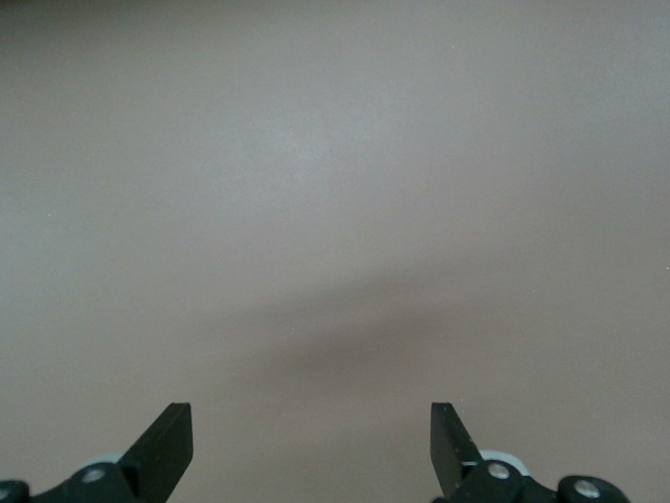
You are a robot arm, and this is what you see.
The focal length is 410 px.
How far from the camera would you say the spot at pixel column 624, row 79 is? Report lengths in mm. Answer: 532 millimetres
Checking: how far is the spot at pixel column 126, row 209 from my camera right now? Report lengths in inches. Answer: 21.1 inches
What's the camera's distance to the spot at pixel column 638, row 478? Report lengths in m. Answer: 0.602 metres
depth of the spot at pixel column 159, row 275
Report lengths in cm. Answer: 54.7 centimetres
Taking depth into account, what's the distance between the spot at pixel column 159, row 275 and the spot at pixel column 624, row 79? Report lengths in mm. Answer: 672 millimetres
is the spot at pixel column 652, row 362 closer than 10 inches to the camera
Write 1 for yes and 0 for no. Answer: 0
